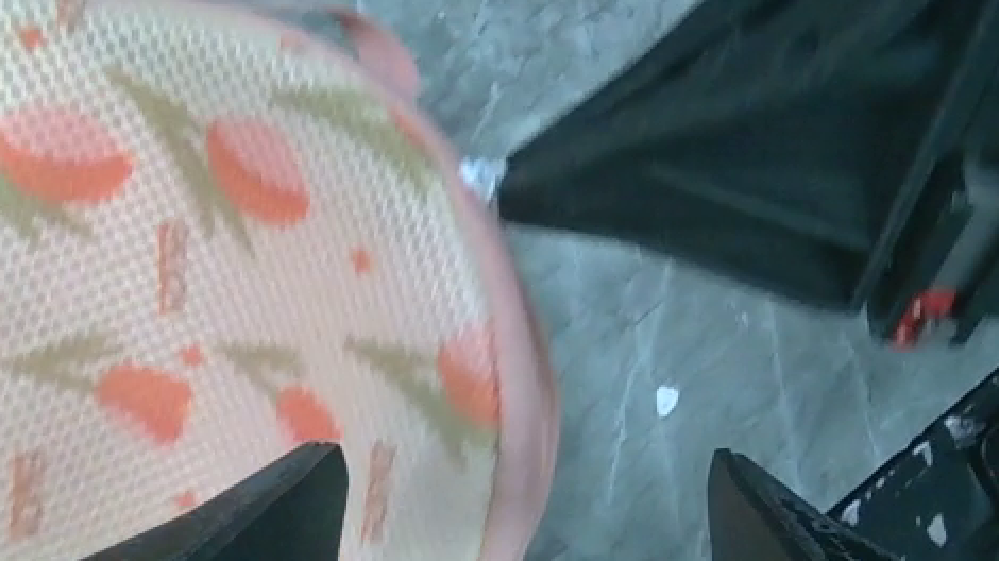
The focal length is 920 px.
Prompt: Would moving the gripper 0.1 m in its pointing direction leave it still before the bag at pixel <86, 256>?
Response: no

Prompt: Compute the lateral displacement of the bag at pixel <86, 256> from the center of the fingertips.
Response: left 10.5 cm

